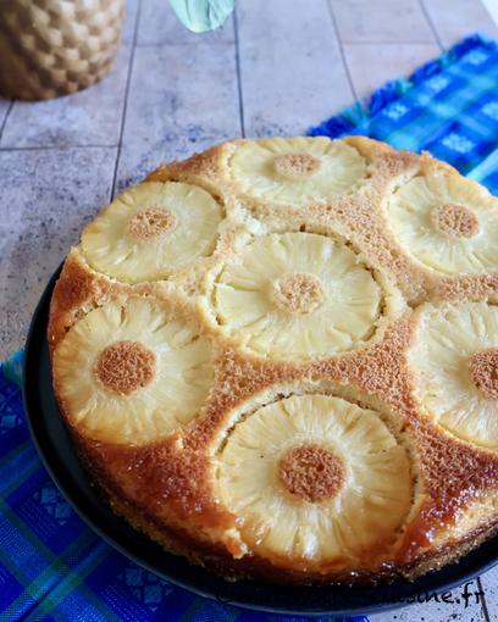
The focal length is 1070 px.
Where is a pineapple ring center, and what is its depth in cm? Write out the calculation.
Position in the image: (311, 472)
Endpoints: (278, 465), (344, 481)
Size in pixels = sqrt((344 - 278)**2 + (481 - 465)**2) = 68 px
Physical size ~ 2.8 cm
Distance = focal length * physical size / size in pixels = 1070 * 2.8 / 68 = 44.1 cm
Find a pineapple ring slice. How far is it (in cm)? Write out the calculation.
Position in the image: (315, 479)
Endpoints: (217, 455), (410, 504)
Size in pixels = sqrt((410 - 217)**2 + (504 - 455)**2) = 199 px
Physical size ~ 8.2 cm
Distance = focal length * physical size / size in pixels = 1070 * 8.2 / 199 = 44.1 cm
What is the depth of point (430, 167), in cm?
55.4
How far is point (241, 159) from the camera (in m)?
0.564
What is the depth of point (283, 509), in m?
0.434
